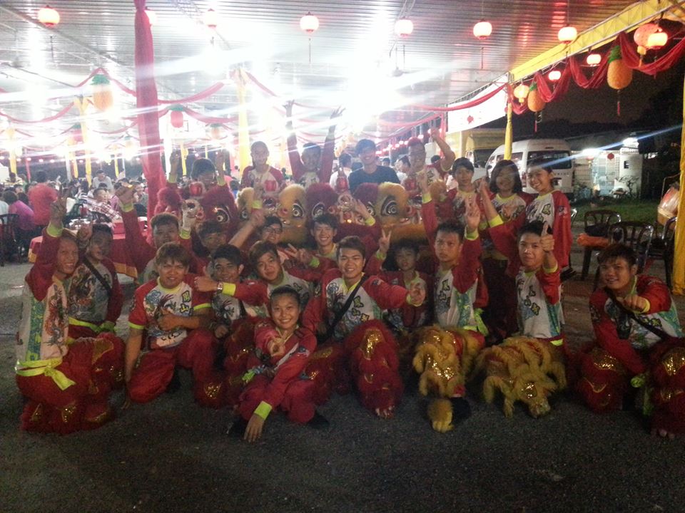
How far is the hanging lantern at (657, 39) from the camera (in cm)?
629.7
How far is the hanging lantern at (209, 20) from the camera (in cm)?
742.6
